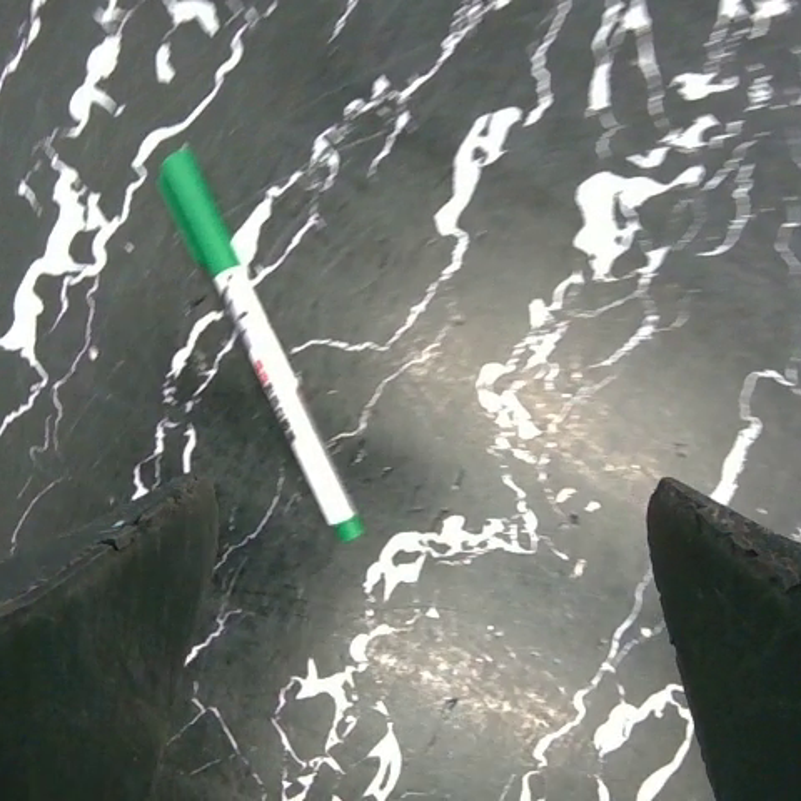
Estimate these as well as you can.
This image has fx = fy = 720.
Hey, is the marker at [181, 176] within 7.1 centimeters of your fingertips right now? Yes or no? no
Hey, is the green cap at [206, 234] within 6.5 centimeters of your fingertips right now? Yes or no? no
